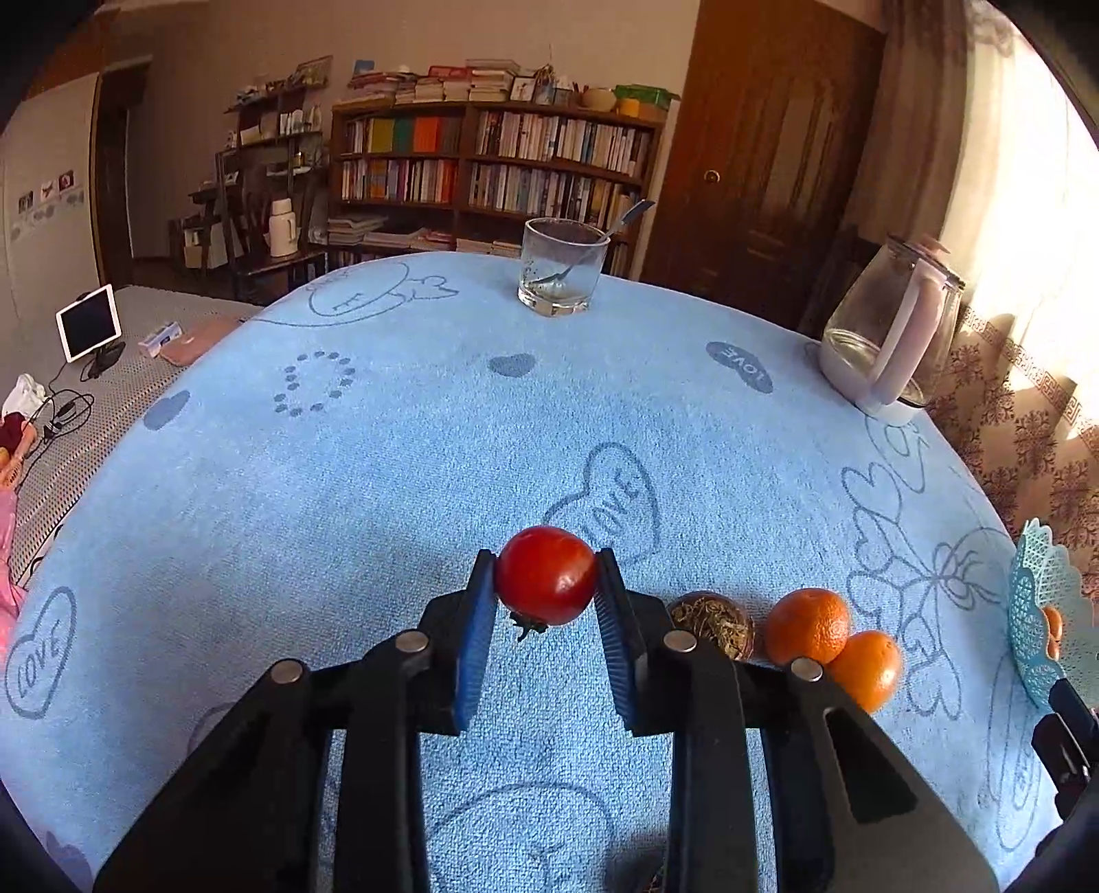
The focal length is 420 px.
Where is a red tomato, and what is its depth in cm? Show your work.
Pixel: (543, 569)
Opposite edges: (500, 599), (593, 552)
Span in pixels = √((593 - 500)² + (599 - 552)²) = 104 px
Real span ≈ 2.7 cm
Distance from the camera = focal length × real span / span in pixels = 420 × 2.7 / 104 = 10.9 cm
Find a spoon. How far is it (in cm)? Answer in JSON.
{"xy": [635, 212], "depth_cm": 29.1}
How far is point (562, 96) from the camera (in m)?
1.29
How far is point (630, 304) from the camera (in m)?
0.41
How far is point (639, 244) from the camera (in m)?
1.72
